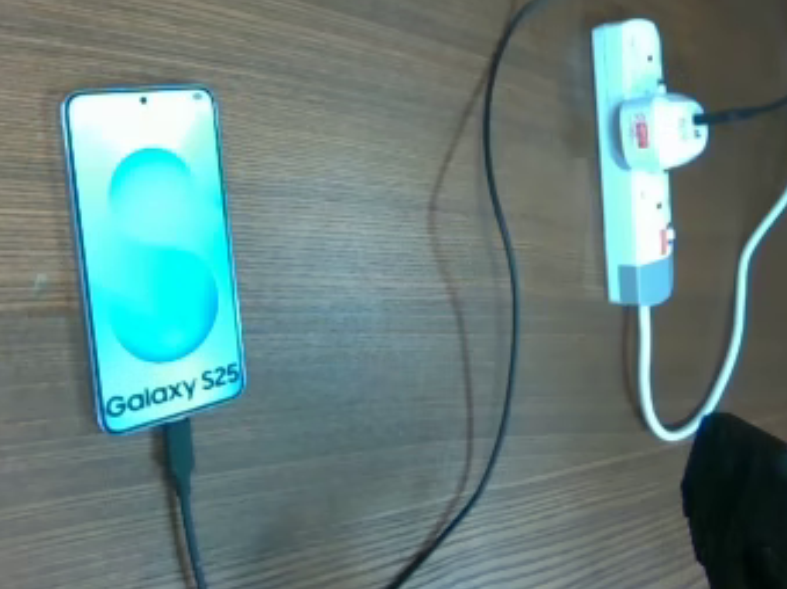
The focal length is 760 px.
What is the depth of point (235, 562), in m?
0.362
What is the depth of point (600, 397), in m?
0.547
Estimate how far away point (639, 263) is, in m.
0.536
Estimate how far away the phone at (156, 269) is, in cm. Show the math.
Physical size ~ 14.6 cm
Edges: (137, 89), (173, 419)
Size in pixels = sqrt((173 - 137)**2 + (419 - 89)**2) = 332 px
Distance from the camera = focal length * physical size / size in pixels = 760 * 14.6 / 332 = 33.4 cm
